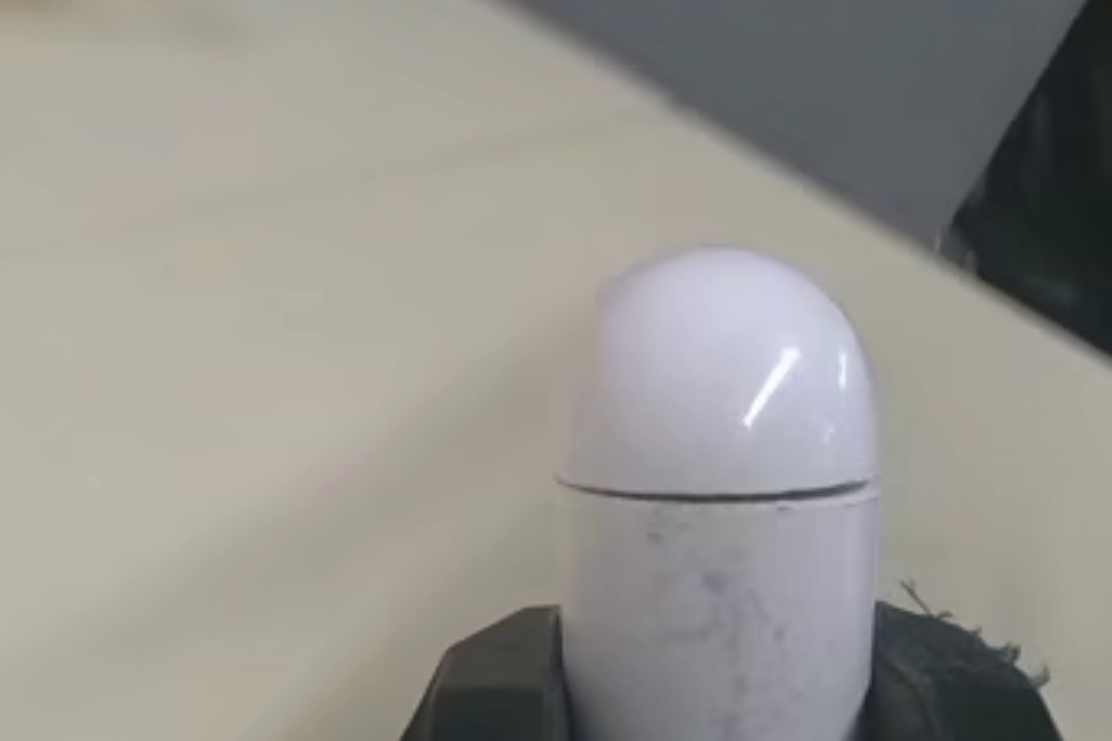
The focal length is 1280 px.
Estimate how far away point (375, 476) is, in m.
0.279
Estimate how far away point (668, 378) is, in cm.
7.6
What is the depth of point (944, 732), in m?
0.072
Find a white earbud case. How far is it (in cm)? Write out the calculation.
Position in the image: (723, 609)
Edges: (567, 581), (876, 581)
Size in the image = 876 - 567 = 309 px
Physical size ≈ 1.9 cm
Distance from the camera = focal length * physical size / size in the image = 1280 * 1.9 / 309 = 7.9 cm
